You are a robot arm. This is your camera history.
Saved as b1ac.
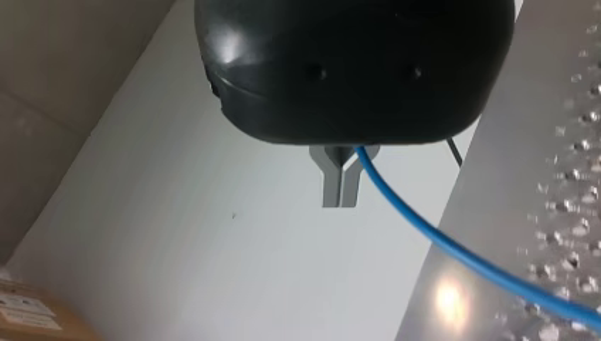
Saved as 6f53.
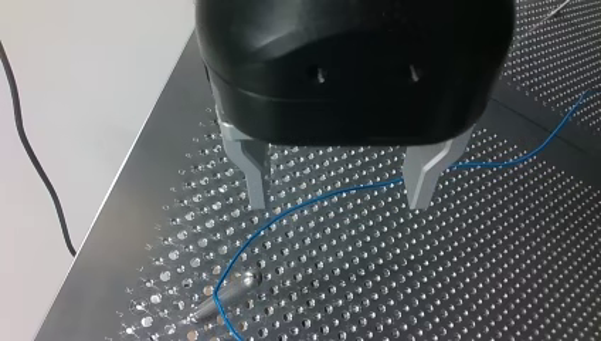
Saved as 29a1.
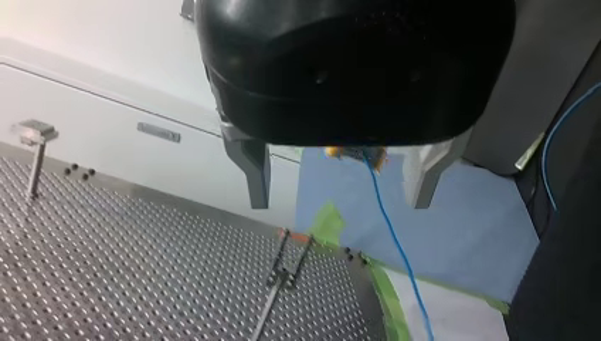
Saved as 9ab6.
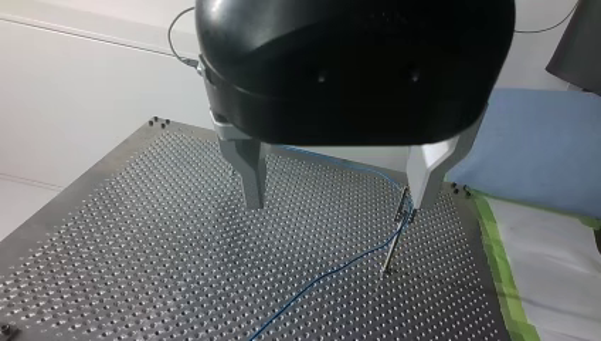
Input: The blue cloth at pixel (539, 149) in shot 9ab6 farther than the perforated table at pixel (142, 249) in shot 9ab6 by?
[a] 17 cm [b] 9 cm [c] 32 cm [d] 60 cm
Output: [d]
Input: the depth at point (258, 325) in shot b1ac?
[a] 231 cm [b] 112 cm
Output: [b]
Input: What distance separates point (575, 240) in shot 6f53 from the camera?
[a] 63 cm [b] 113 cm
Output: [a]
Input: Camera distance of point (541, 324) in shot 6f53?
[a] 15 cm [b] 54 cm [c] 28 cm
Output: [b]
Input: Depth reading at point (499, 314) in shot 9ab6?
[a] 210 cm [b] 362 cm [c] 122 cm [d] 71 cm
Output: [d]
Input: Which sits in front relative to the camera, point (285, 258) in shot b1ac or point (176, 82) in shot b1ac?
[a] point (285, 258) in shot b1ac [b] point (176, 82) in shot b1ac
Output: [a]
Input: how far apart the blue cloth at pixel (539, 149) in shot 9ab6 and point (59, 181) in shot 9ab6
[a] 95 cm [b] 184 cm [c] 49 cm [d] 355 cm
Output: [b]
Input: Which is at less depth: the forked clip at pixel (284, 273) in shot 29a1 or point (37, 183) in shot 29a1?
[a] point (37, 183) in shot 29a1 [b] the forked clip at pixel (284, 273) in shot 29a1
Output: [b]
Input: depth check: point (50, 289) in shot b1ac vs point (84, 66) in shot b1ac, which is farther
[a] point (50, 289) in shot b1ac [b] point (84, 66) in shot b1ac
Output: [b]
